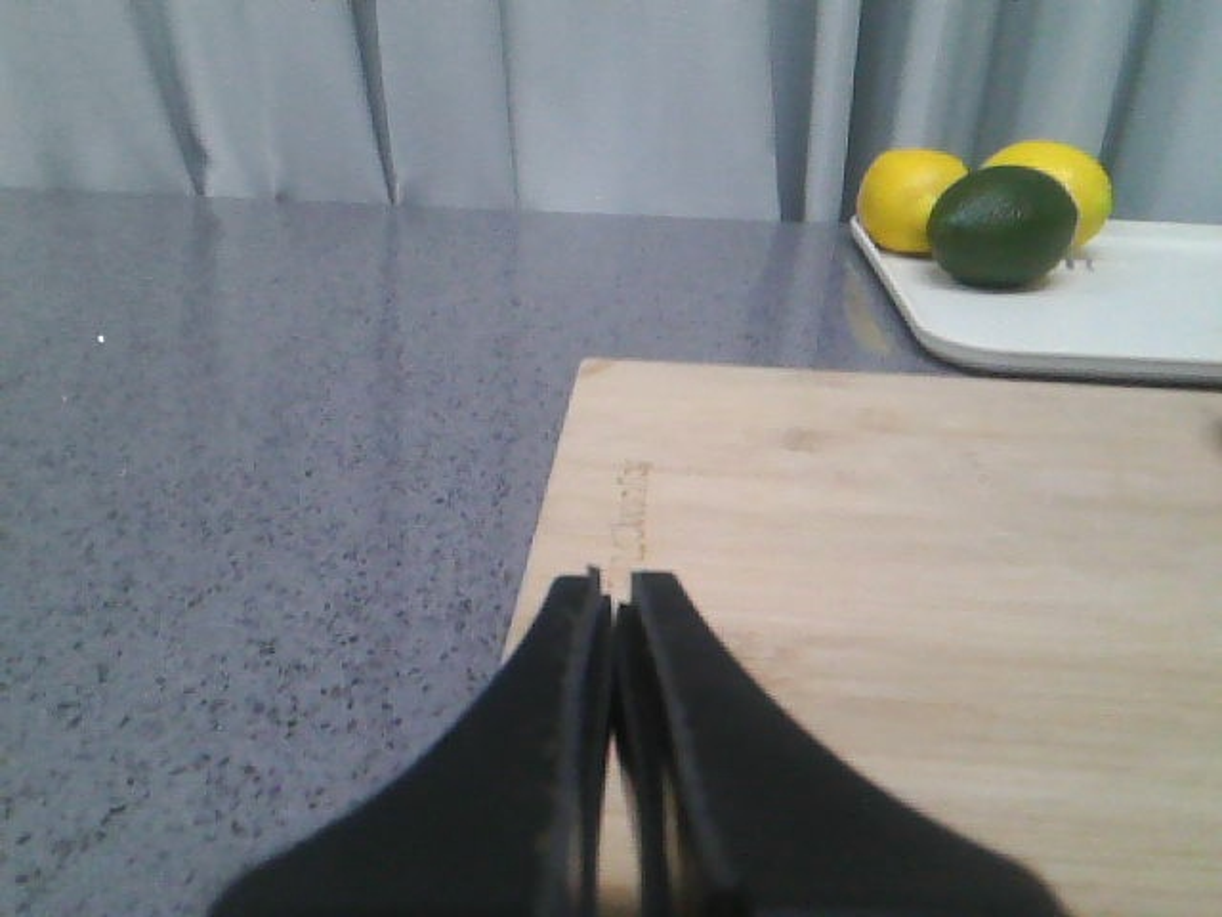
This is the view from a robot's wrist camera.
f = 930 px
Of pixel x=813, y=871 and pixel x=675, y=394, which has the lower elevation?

Pixel x=675, y=394.

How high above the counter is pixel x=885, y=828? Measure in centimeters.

About 10.1 centimetres.

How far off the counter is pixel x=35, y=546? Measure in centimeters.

About 0.0 centimetres.

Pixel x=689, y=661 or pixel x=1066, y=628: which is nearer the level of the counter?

Pixel x=1066, y=628.

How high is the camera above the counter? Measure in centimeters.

About 15.4 centimetres.

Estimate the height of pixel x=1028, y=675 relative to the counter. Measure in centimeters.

About 1.5 centimetres.

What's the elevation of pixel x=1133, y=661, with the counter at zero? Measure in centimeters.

About 1.5 centimetres.

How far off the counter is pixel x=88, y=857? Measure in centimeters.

About 0.0 centimetres.

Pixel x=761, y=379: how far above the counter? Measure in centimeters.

About 1.6 centimetres.

